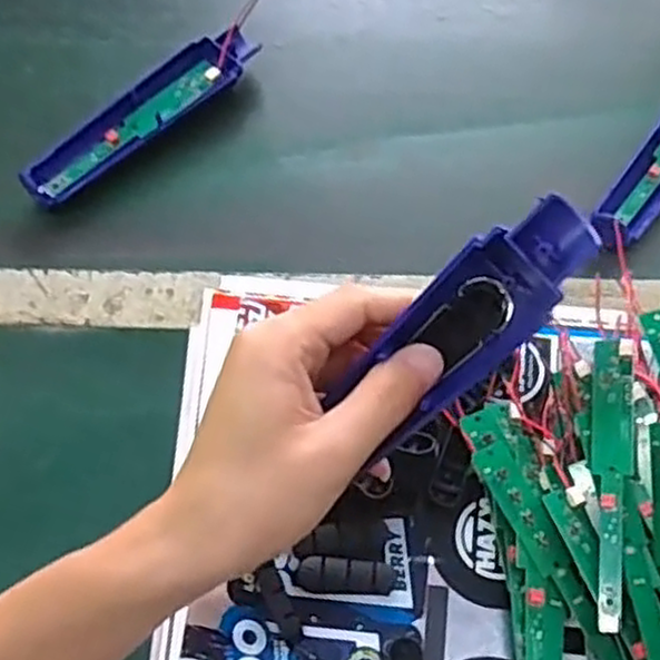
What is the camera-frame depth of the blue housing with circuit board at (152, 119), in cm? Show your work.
Edge pixels: (28, 193), (247, 40)
True size across the view ≈ 16.6 cm
Size in pixels = sqrt((247 - 28)^2 + (193 - 40)^2) = 267 px
Focal length ≈ 820 px
Depth = focal length * true size / size in pixels = 820 * 16.6 / 267 = 51.0 cm
